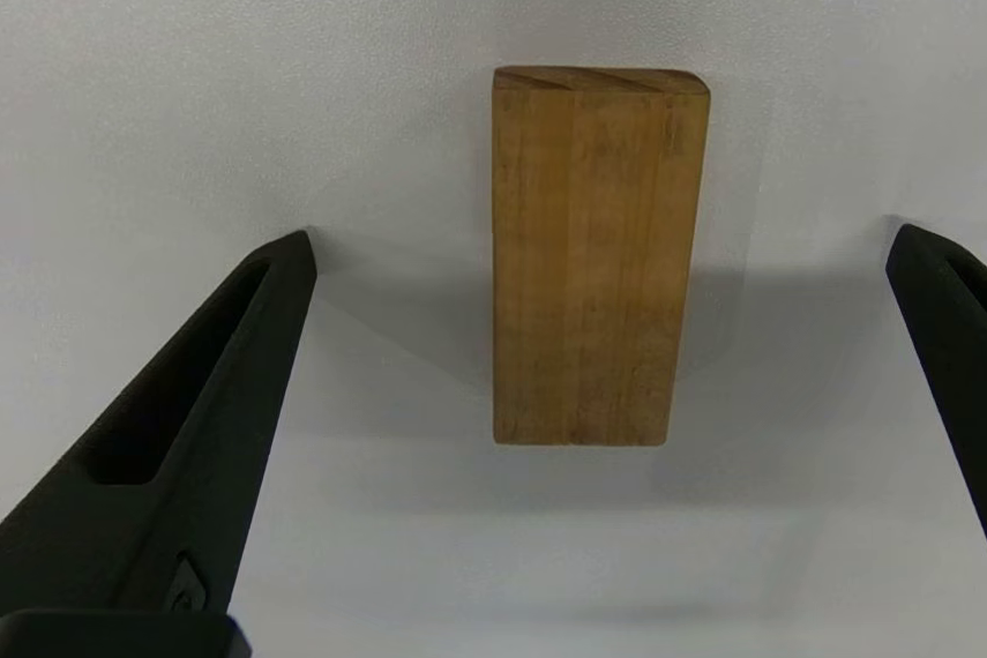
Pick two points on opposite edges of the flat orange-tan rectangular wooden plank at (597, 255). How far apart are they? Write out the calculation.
Real span ≈ 3.6 cm
Edge pixels: (493, 254), (690, 257)
Span in pixels = √((690 - 493)² + (257 - 254)²) = 197 px
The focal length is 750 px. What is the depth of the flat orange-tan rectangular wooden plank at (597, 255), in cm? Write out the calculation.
Depth = focal length × real span / span in pixels = 750 × 3.6 / 197 = 13.7 cm
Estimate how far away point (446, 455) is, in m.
0.181
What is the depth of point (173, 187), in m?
0.149
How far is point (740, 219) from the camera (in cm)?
15.9
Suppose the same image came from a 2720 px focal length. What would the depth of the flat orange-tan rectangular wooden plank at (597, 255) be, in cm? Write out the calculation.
Depth = focal length × real span / span in pixels = 2720 × 3.6 / 197 = 49.7 cm
